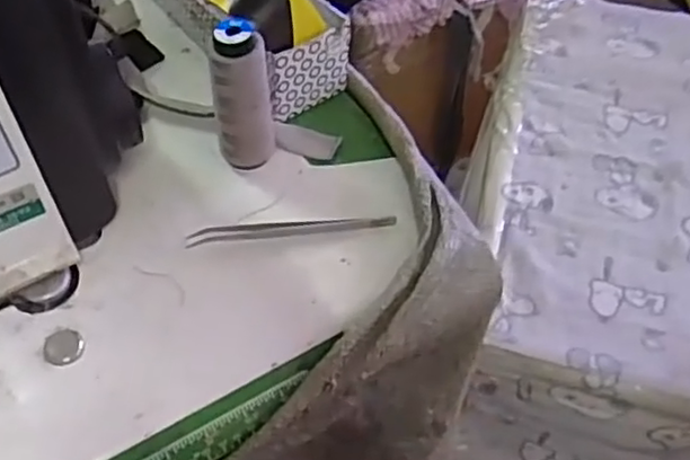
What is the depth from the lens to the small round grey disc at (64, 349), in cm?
45.9
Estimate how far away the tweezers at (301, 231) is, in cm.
50.0
